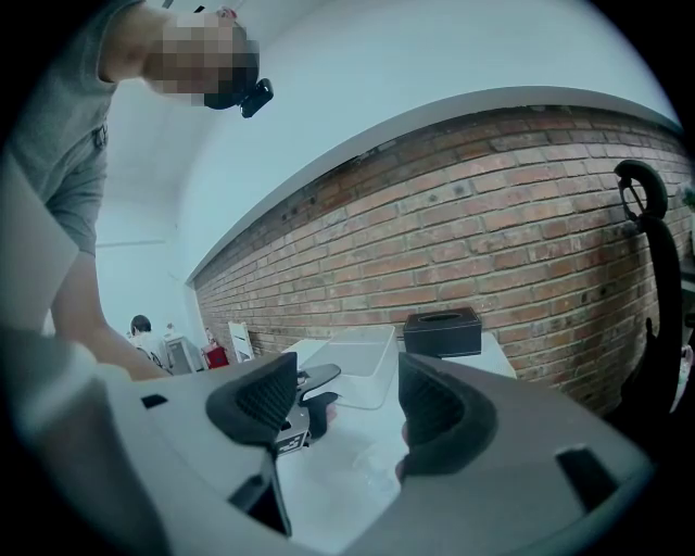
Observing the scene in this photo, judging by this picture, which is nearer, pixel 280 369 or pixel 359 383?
pixel 280 369

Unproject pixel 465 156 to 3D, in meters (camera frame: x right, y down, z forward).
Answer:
(0.363, -0.356, 0.367)

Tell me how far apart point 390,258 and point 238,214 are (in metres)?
0.759

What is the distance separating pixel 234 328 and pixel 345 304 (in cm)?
102.3

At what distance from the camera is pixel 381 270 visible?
0.551 meters

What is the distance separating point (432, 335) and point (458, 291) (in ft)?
0.553

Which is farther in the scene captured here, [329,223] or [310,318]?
[310,318]

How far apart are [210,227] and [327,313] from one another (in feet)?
3.437

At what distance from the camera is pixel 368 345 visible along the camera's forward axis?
39.9 cm

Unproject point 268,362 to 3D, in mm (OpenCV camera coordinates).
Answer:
(-39, 45, 74)

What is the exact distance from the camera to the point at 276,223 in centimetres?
78.8

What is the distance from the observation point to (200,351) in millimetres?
1794

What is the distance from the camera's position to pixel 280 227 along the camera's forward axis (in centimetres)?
77.6

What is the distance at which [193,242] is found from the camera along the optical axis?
4.051ft

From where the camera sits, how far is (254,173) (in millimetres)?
623

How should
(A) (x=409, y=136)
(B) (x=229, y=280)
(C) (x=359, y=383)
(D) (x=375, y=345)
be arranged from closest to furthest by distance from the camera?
(C) (x=359, y=383) < (D) (x=375, y=345) < (A) (x=409, y=136) < (B) (x=229, y=280)

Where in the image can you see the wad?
(378, 466)

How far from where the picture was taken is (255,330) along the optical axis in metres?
1.028
